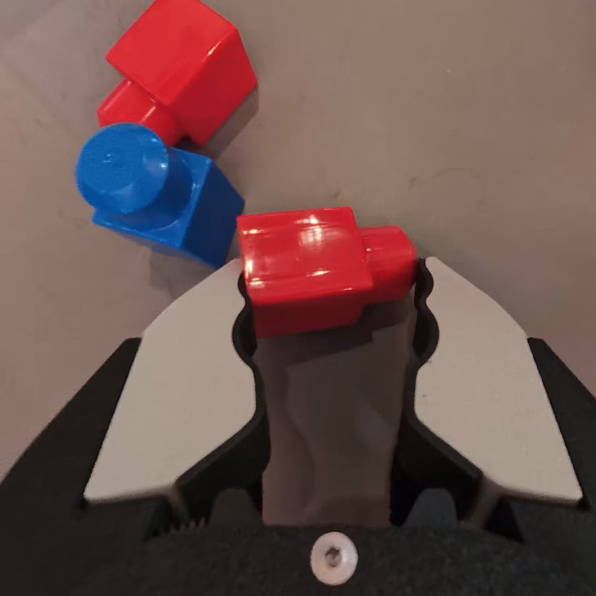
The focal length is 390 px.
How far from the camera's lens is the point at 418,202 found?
15.2cm

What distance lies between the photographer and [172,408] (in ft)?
0.253

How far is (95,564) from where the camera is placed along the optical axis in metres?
0.056

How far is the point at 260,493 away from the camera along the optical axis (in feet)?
0.490

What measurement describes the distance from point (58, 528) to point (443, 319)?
0.271 ft

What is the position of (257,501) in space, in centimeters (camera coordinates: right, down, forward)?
(-1.3, 7.6, 14.9)

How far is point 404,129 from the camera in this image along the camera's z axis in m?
0.156

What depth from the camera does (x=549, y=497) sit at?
56mm

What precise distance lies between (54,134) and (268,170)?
96 mm

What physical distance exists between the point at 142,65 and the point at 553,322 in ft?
0.584

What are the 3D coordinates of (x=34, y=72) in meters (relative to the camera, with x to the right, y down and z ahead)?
(-0.115, -0.101, 0.184)

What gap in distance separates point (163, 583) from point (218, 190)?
4.48 inches

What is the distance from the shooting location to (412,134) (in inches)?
6.13

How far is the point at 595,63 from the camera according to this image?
0.147 meters

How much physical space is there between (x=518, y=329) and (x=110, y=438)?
0.291 feet

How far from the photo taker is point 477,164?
150 mm

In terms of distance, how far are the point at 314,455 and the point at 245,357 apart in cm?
6.7

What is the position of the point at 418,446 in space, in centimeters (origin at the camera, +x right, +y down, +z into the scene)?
(2.3, 2.7, 6.9)
